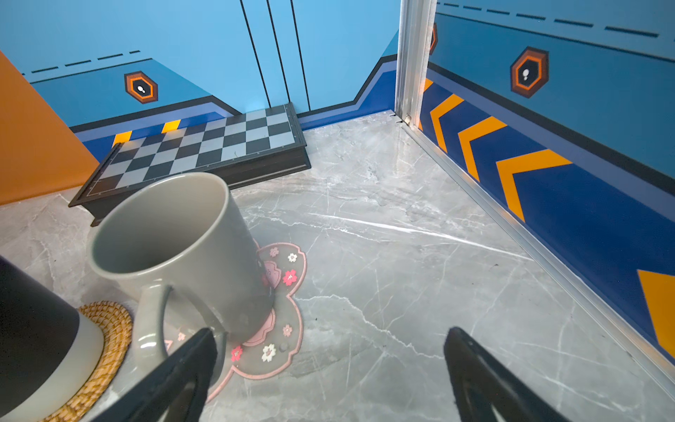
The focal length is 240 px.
Q: What is the fingertip distance to the rattan coaster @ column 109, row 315 (centimeters)?
A: 25.7
